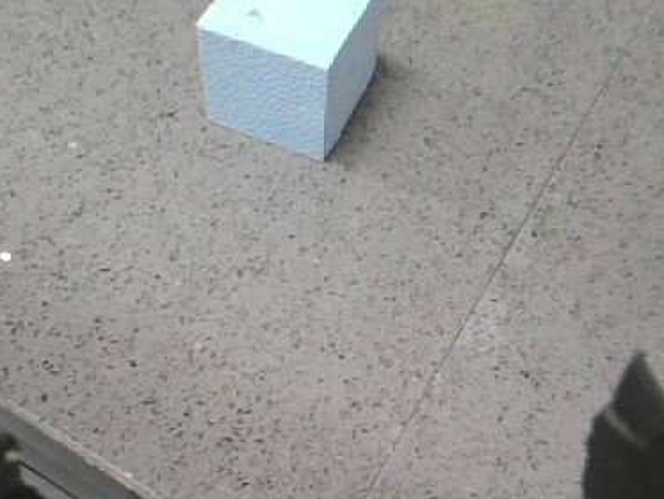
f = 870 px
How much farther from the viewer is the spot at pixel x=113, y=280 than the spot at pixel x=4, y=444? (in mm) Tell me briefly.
I'd say 252 mm.

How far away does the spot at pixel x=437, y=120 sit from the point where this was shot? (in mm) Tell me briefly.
The spot at pixel x=437, y=120 sits about 413 mm away.

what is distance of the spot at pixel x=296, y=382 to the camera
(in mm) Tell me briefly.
338 mm from the camera.

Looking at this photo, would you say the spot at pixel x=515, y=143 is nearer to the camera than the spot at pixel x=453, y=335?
Nope.

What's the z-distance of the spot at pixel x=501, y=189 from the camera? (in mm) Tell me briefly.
Maybe 393 mm.

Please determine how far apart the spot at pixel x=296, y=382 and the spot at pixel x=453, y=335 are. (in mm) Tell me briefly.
Somewhere around 66 mm.

